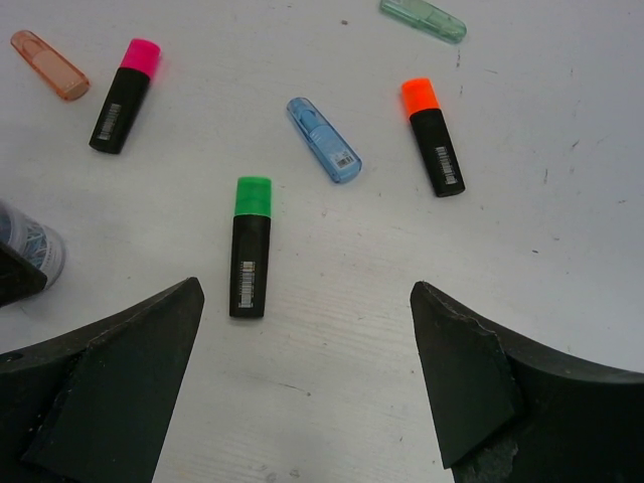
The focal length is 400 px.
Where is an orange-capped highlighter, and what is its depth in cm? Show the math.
Position in the image: (424, 111)
Edge pixels: (417, 142), (448, 132)
Size in pixels = √((448 - 417)² + (142 - 132)²) = 33 px
True size ≈ 2.6 cm
Distance from the camera = focal length · true size / size in pixels = 400 · 2.6 / 33 = 31.5 cm
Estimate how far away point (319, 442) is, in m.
0.25
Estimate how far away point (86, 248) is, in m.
0.29
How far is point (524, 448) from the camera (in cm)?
6.9
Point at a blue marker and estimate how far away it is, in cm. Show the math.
Position in the image: (340, 161)
Edge pixels: (310, 147), (335, 130)
Size in pixels = √((335 - 310)² + (147 - 130)²) = 30 px
True size ≈ 2.4 cm
Distance from the camera = focal length · true size / size in pixels = 400 · 2.4 / 30 = 32.0 cm
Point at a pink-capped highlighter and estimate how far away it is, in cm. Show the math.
Position in the image: (137, 69)
Edge pixels: (110, 90), (141, 103)
Size in pixels = √((141 - 110)² + (103 - 90)²) = 34 px
True size ≈ 2.6 cm
Distance from the camera = focal length · true size / size in pixels = 400 · 2.6 / 34 = 30.6 cm
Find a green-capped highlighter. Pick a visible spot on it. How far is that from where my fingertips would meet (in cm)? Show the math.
Where the fingertips would meet: at (305, 291), depth ≈ 14.9 cm
Green-capped highlighter: at (252, 221), depth ≈ 28.4 cm
Ahead = object depth - fingertip depth = 28.4 - 14.9 = 13.5 cm
Right of the fingertips ≈ -4.4 cm
Down from the fingertips ≈ -3.5 cm
Distance = √(ahead² + right² + down²) = √(13.5² + (-4.4)² + (-3.5)²) = 14.6 cm
